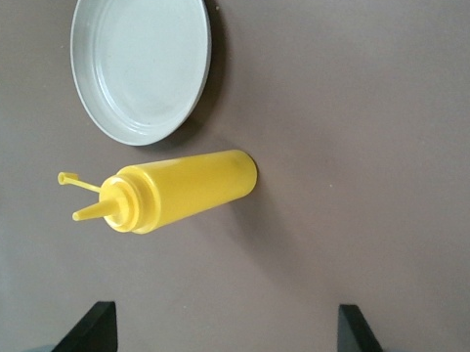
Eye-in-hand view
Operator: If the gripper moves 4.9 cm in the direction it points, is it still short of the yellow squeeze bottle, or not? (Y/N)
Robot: Y
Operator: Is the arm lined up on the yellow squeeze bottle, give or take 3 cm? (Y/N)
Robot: N
